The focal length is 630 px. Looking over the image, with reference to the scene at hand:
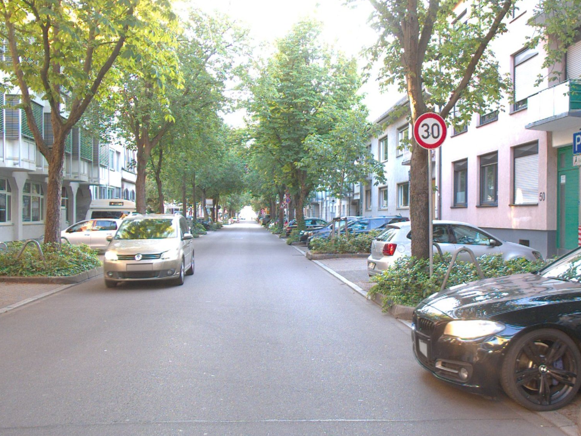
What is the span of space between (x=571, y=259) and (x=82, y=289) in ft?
35.4

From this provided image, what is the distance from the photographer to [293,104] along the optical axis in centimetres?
3553

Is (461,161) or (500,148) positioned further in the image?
(461,161)

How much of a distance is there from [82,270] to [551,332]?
45.1 ft

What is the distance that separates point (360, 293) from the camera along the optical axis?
1327 cm

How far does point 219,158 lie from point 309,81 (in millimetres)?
15773

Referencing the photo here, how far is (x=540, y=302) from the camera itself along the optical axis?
5.17 metres

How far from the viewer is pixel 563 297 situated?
519 cm

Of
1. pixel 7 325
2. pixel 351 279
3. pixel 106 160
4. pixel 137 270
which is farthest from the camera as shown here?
pixel 106 160

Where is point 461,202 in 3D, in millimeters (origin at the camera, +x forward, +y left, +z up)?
(27073, -7447, 658)

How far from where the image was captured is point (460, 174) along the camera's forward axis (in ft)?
92.9

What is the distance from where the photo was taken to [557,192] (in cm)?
1871

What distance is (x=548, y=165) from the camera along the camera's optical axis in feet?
61.4

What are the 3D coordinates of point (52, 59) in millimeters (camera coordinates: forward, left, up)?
(14855, 5546, 3524)

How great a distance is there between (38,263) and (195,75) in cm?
1341

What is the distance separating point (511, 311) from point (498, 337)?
26 centimetres

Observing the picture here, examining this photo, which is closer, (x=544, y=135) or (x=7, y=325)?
(x=7, y=325)

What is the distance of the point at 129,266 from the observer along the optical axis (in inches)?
564

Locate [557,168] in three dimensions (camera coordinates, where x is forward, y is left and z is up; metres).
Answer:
(18.70, -8.11, 1.44)

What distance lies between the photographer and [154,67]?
15.3 m

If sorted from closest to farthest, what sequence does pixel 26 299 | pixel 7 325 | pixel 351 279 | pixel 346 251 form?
pixel 7 325 < pixel 26 299 < pixel 351 279 < pixel 346 251

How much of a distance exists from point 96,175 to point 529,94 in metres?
29.2
